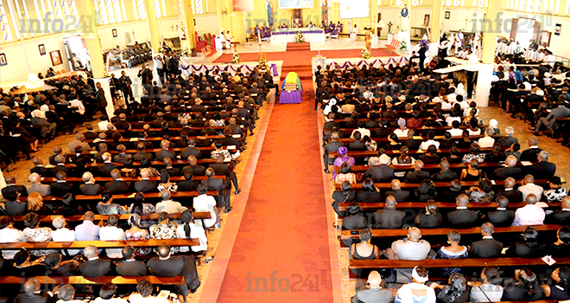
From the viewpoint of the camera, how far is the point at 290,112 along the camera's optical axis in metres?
15.2

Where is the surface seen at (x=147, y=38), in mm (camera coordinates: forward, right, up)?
(33125, -11419, 9343)

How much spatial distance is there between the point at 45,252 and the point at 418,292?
5.75 meters

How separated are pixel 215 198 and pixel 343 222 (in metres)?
2.86

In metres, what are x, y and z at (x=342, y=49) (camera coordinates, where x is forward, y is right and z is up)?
(27.17, 3.91, 6.90)

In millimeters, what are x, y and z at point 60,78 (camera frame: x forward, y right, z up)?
(20047, -11243, 3661)

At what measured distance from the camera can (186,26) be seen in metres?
26.2

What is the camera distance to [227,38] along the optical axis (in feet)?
96.5

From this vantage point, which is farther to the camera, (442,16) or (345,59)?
(442,16)

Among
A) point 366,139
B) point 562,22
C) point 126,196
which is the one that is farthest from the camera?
point 562,22

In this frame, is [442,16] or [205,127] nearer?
[205,127]

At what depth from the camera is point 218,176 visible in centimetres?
845

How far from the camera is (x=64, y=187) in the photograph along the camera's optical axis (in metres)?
8.08

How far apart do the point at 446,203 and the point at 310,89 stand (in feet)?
42.1

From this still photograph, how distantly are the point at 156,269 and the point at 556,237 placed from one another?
5.85 m

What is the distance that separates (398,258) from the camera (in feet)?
18.5

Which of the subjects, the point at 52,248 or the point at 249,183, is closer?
the point at 52,248

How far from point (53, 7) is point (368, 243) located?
2547 centimetres

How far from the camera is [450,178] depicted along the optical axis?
7.55 meters

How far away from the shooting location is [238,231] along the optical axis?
7738mm

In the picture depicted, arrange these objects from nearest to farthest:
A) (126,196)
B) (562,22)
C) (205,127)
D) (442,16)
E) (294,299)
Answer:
1. (294,299)
2. (126,196)
3. (205,127)
4. (562,22)
5. (442,16)

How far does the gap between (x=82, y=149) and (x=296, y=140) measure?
19.4ft

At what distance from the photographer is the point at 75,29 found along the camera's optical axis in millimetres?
25562
